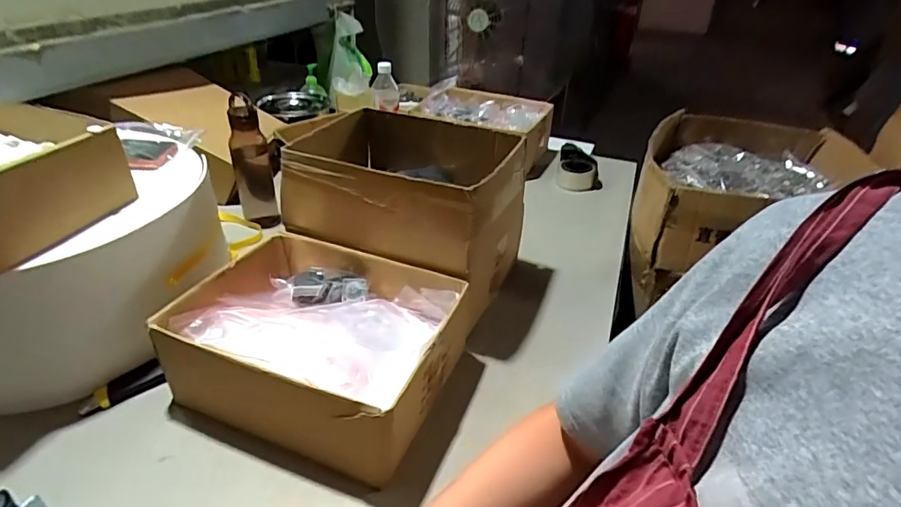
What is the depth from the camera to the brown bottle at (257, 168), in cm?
97.5
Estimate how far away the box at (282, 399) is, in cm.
65.9
